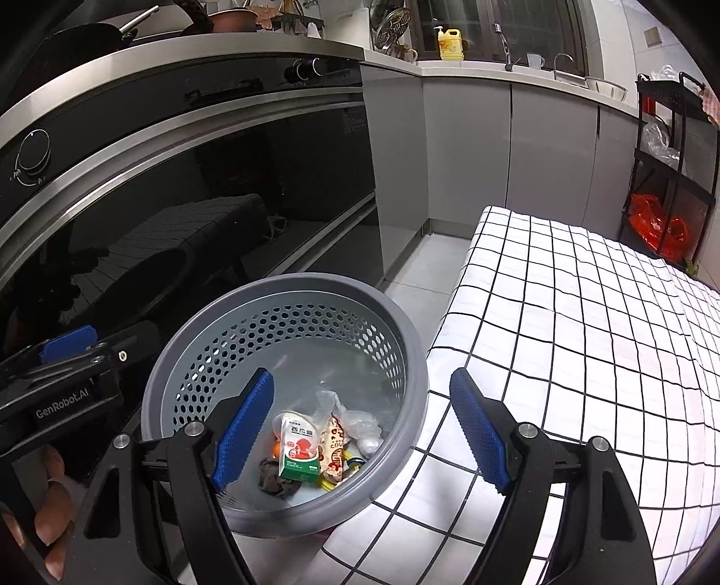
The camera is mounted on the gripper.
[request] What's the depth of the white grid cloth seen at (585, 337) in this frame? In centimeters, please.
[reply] around 21.7cm
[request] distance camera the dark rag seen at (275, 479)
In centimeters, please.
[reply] around 31.5cm
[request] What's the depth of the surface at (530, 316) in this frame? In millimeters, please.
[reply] around 251mm
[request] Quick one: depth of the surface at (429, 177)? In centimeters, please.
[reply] around 109.4cm
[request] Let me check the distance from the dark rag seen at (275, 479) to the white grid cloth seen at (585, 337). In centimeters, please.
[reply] around 42.0cm
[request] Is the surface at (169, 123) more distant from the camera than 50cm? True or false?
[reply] false
